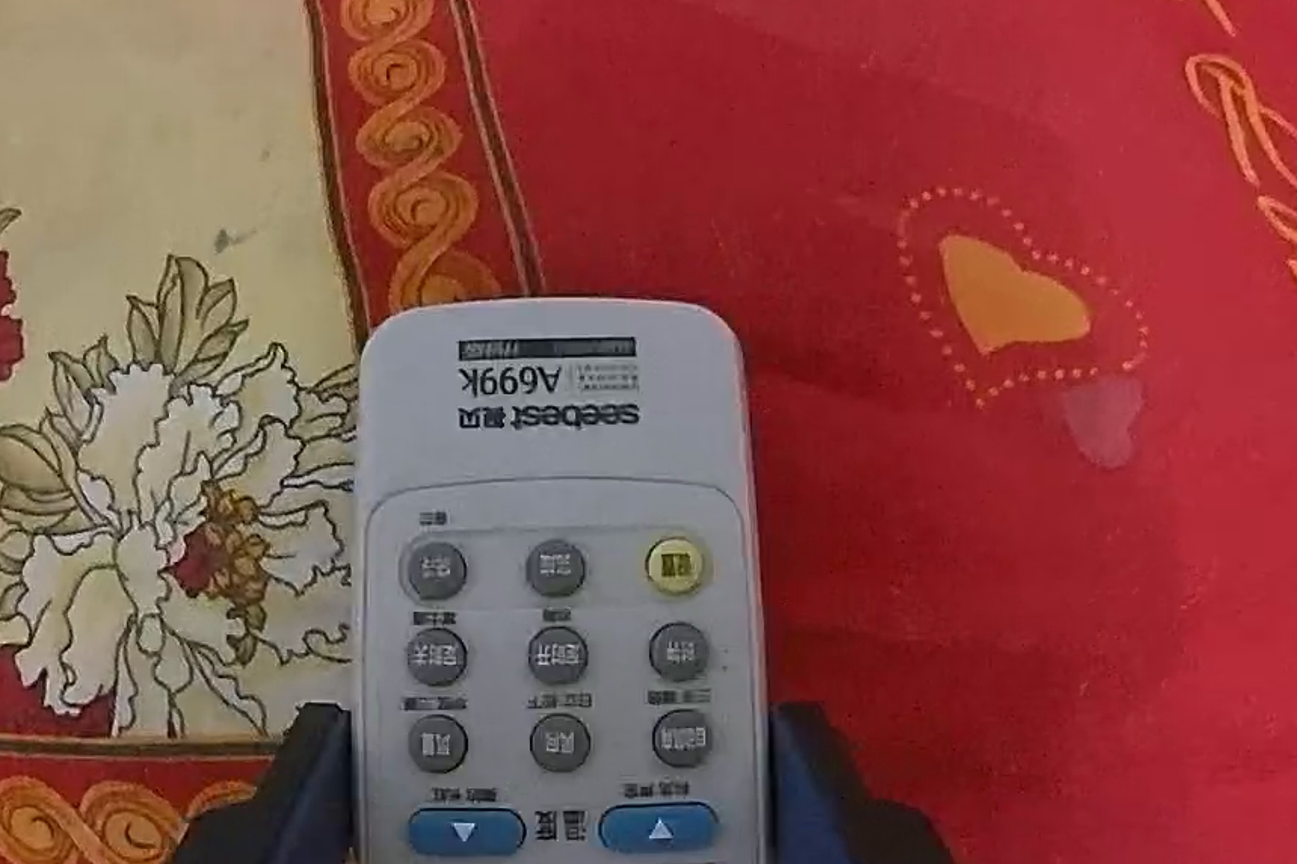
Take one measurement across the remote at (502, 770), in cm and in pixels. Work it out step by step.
True span ≈ 5.0 cm
Edge pixels: (358, 773), (762, 765)
Apparent span = √((762 - 358)² + (773 - 765)²) = 404 px
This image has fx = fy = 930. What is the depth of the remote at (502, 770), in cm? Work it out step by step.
Distance from the camera = focal length · true span / apparent span = 930 · 5.0 / 404 = 11.5 cm
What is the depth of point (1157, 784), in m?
0.12
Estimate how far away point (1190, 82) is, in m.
0.15
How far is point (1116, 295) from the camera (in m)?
0.14
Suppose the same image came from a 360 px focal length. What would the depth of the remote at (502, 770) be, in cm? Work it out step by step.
Distance from the camera = focal length · true span / apparent span = 360 · 5.0 / 404 = 4.5 cm
